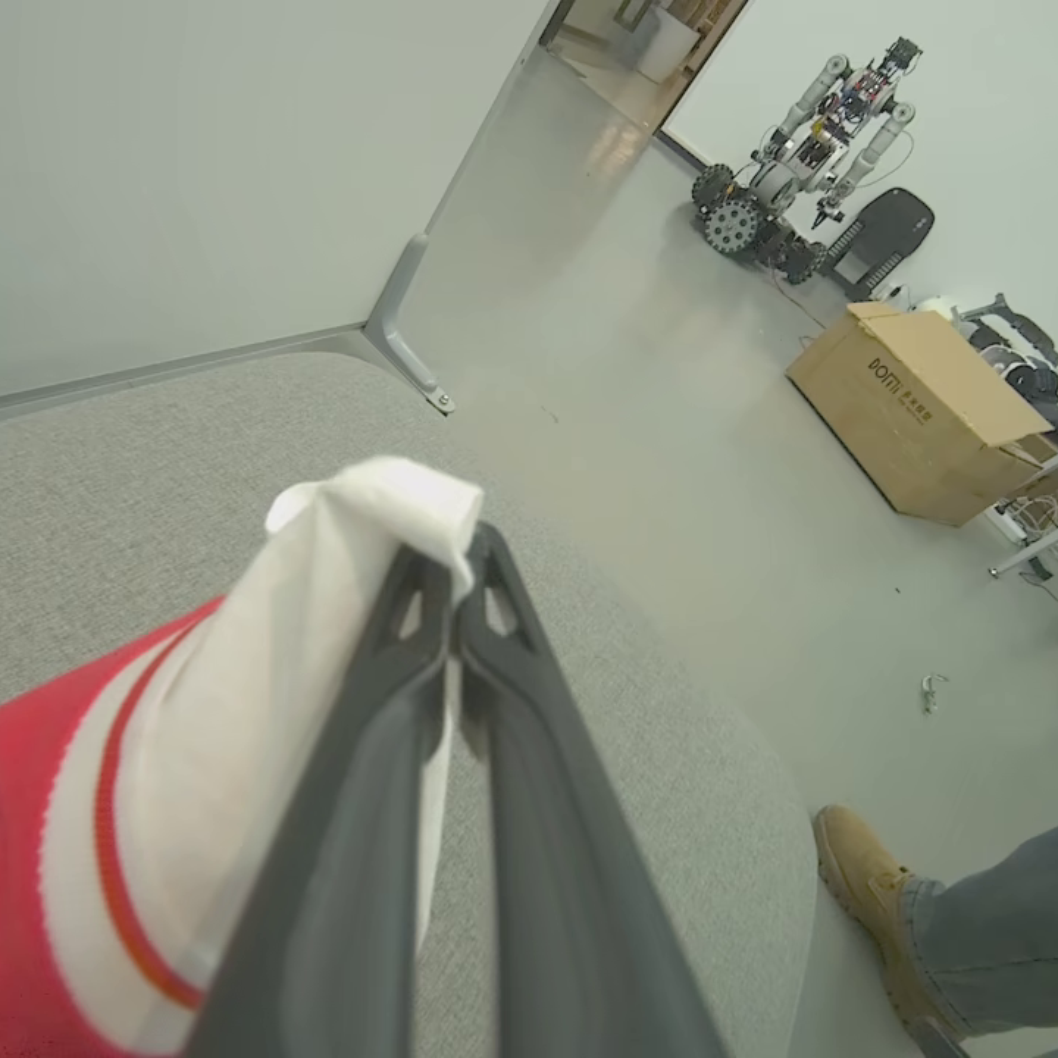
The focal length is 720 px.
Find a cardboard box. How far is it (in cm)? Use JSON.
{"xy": [930, 420], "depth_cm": 187.3}
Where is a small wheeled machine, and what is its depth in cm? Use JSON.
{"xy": [805, 159], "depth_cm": 288.8}
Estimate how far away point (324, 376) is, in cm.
51.6
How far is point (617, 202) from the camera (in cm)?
268.5
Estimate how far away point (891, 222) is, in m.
3.306
